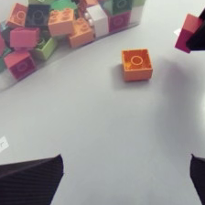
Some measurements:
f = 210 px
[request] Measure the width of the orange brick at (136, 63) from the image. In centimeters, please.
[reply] Close to 3.4 cm.
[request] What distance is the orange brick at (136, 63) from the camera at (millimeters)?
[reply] It's 239 mm away.
